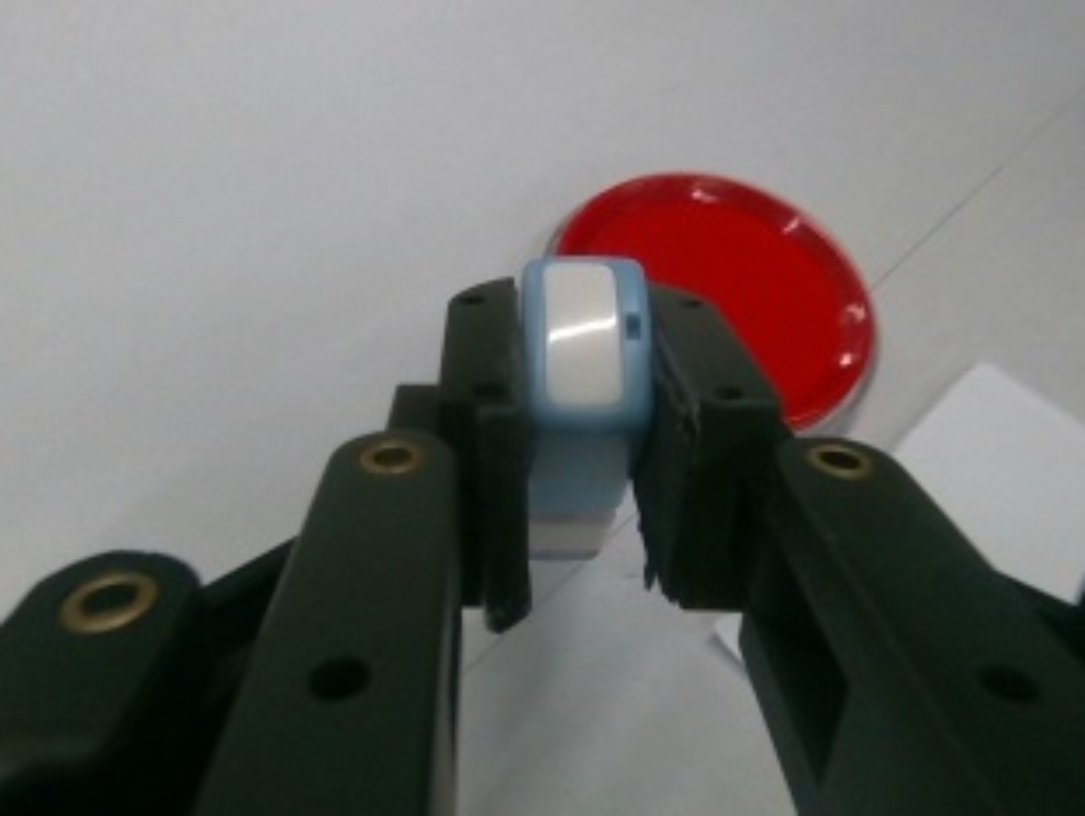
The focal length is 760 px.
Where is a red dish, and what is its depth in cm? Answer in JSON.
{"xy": [726, 243], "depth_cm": 18.5}
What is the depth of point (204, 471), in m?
0.15
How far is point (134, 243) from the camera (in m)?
0.18
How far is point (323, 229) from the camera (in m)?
0.19
